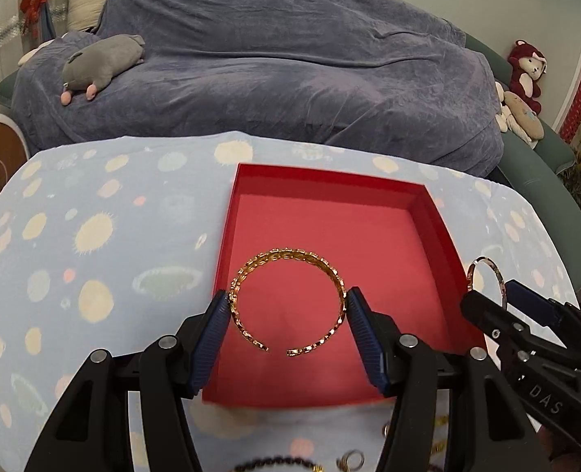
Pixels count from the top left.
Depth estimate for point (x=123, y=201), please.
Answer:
27.3 centimetres.
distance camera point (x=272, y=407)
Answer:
16.8 centimetres.
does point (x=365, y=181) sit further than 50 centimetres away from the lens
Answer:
Nope.
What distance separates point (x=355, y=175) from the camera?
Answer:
28.8 centimetres.
